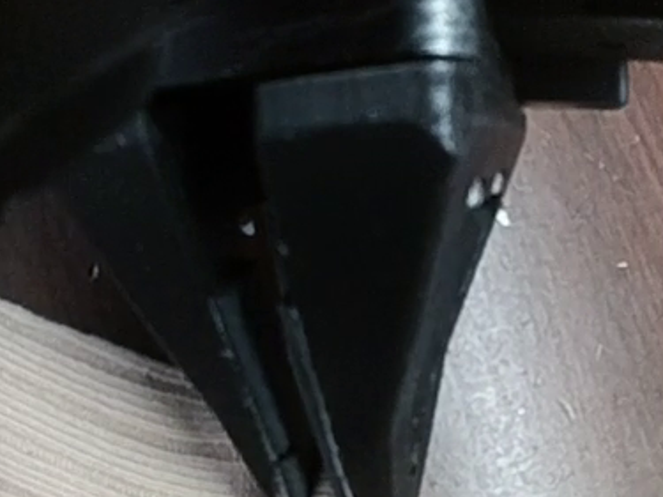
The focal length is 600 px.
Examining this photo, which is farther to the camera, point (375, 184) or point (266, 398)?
point (266, 398)

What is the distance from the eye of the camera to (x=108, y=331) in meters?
0.119

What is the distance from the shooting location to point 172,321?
7.5 cm

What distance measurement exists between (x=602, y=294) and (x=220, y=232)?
0.106m

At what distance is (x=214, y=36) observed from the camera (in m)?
0.055

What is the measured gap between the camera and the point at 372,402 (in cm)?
7.0

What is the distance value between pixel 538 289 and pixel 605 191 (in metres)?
0.038

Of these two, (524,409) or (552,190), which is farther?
(552,190)

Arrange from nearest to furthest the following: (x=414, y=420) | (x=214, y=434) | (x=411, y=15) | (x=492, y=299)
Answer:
1. (x=411, y=15)
2. (x=414, y=420)
3. (x=214, y=434)
4. (x=492, y=299)

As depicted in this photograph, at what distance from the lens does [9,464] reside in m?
0.105

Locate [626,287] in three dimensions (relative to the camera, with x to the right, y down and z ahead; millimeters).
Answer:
(76, 9, 141)

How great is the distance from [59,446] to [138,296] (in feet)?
0.186

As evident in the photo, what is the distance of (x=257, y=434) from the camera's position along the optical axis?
0.083m

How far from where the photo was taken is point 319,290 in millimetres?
62

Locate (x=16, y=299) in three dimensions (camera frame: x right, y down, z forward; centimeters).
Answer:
(-6.9, 0.9, 11.8)

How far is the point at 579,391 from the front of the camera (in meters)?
0.130

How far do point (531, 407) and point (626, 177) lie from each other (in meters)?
0.073

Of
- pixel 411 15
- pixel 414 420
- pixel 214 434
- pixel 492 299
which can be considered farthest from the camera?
pixel 492 299

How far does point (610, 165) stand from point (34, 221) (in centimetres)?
14.8

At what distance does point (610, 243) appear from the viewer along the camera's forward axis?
145 millimetres

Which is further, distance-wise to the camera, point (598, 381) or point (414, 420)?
point (598, 381)

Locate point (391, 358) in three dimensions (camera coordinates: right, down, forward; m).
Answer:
(0.007, 0.012, 0.065)

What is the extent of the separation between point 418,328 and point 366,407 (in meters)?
0.015
